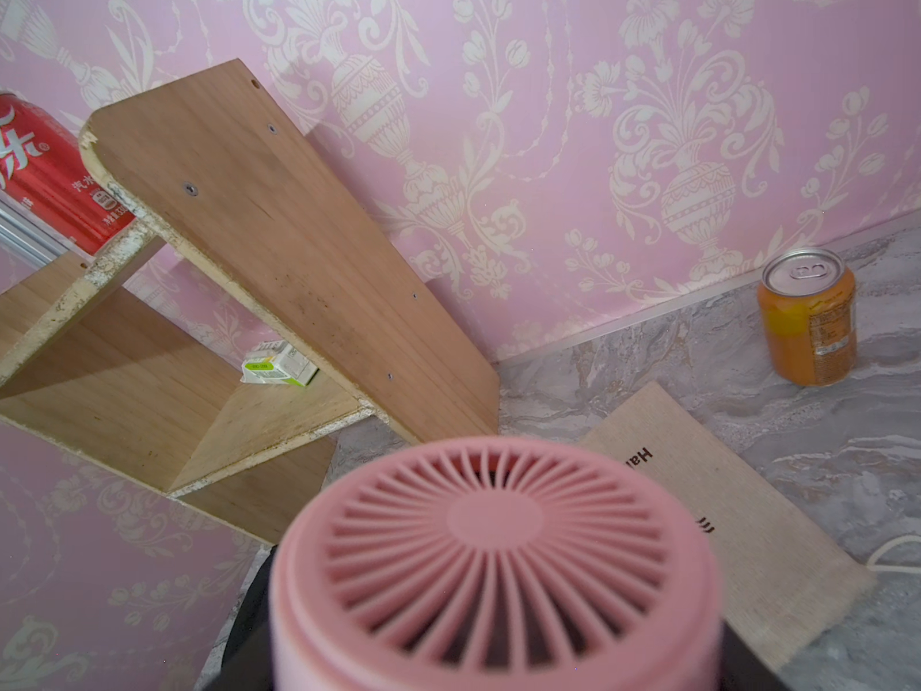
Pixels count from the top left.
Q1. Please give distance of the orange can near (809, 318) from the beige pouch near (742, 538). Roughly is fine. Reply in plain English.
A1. Taking depth into account, the orange can and the beige pouch are 18 cm apart.

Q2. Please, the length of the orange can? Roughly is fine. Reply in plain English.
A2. The actual length of the orange can is close to 12 cm.

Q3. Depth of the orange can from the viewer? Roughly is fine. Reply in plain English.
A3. Relative to the camera, the orange can sits at a depth of 31 cm.

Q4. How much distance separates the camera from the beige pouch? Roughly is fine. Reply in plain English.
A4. In camera coordinates, the beige pouch has a depth of 33 cm.

